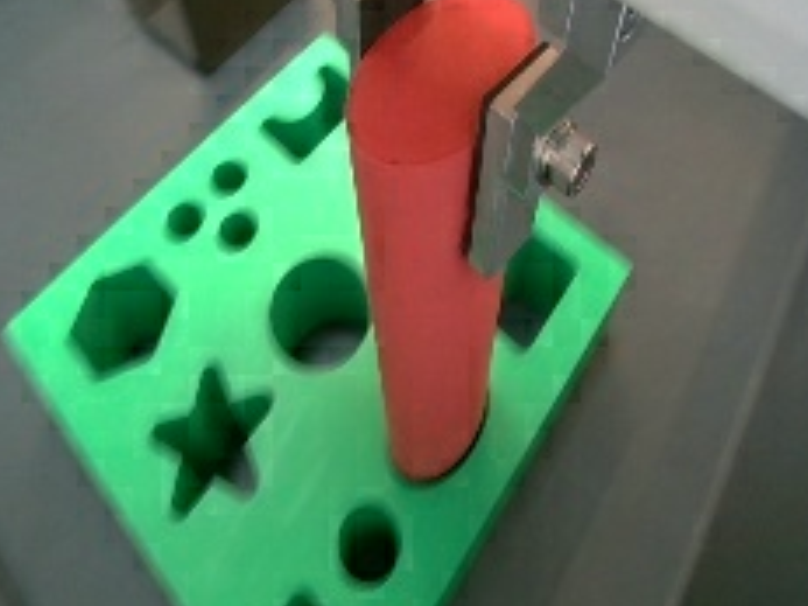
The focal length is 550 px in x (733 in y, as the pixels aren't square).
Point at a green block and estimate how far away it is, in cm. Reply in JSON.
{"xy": [208, 362], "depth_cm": 26.7}
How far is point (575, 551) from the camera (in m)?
0.273
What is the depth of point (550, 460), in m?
0.293
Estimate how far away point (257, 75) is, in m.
0.430
